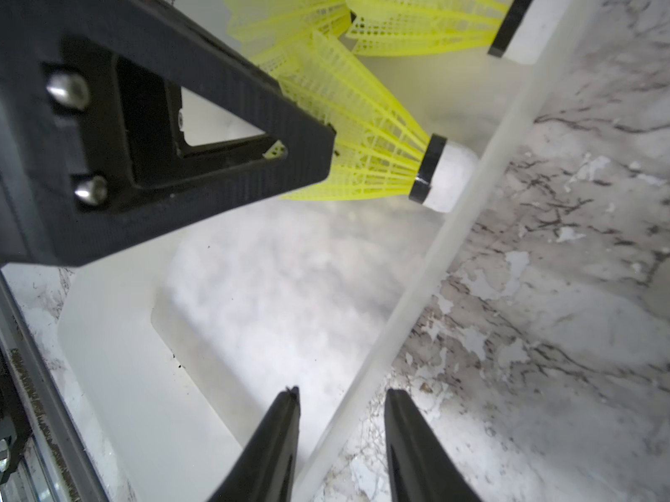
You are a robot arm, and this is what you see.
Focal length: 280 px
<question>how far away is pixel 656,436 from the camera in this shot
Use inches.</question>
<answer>roughly 3.7in</answer>
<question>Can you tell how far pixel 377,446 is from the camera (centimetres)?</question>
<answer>roughly 13.5cm</answer>
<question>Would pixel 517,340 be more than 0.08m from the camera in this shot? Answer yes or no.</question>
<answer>yes</answer>
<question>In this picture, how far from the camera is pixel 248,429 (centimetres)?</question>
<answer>roughly 16.8cm</answer>
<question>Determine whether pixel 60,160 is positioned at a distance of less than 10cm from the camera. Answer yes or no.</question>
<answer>yes</answer>
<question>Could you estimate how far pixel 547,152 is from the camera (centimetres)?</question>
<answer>roughly 11.3cm</answer>
